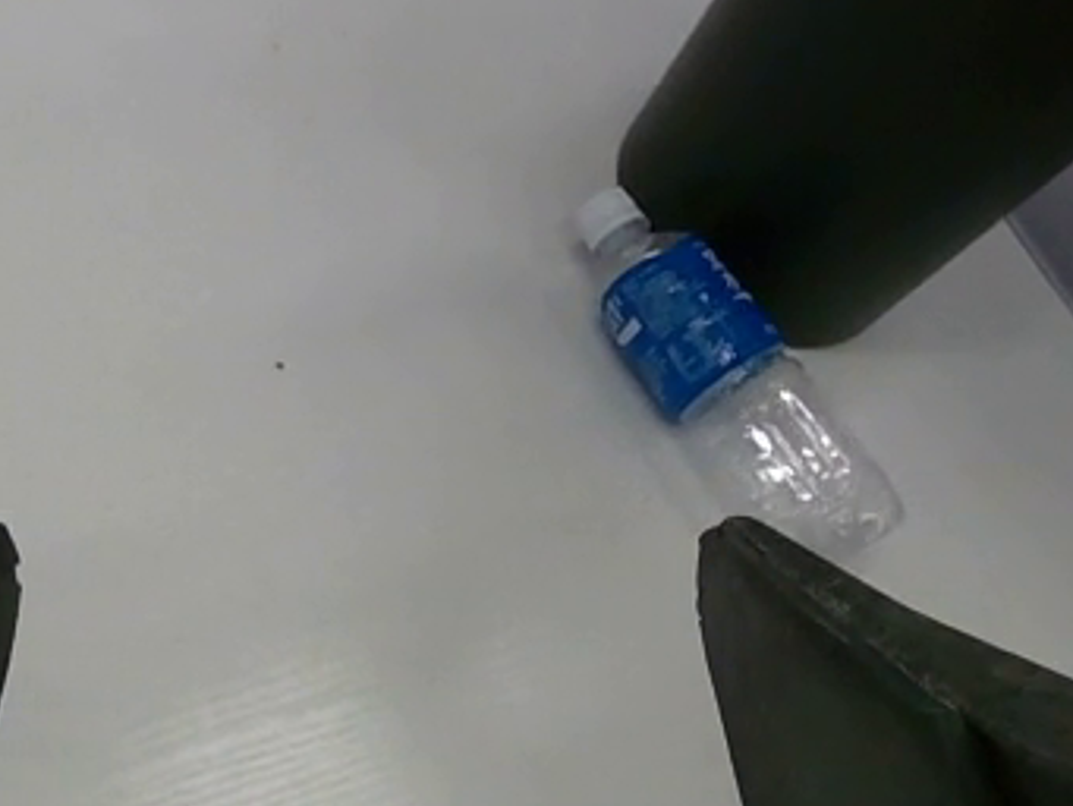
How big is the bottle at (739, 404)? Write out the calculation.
True size ≈ 21.3 cm
Opposite edges: (589, 200), (848, 553)
Apparent size = √((848 - 589)² + (553 - 200)²) = 438 px
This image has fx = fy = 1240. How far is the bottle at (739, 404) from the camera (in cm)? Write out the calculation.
Depth = focal length × true size / apparent size = 1240 × 21.3 / 438 = 60.3 cm
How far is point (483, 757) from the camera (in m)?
0.478
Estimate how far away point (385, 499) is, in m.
0.522
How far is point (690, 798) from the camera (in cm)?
50.1
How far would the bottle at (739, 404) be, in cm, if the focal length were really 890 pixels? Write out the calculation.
Depth = focal length × true size / apparent size = 890 × 21.3 / 438 = 43.3 cm
